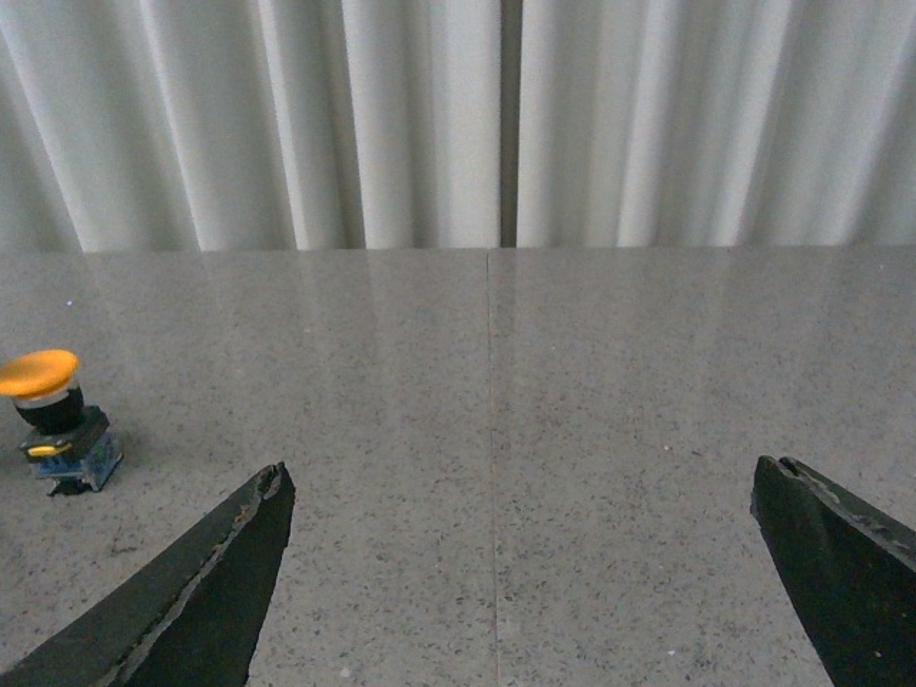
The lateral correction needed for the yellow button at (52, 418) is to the left.
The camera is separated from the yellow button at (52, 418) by 296mm.
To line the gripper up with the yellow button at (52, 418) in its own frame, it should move 222mm left and 110mm down.
